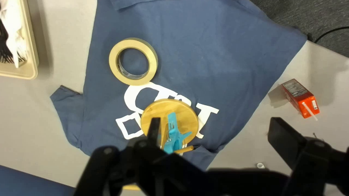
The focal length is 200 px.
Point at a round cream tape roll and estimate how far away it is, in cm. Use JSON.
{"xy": [133, 43], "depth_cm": 43.6}
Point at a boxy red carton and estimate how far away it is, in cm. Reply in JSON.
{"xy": [300, 98], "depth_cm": 41.0}
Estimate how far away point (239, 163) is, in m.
0.628
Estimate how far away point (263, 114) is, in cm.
53.4
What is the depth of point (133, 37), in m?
0.459
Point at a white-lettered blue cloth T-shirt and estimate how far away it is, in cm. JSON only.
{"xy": [190, 60], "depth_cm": 47.8}
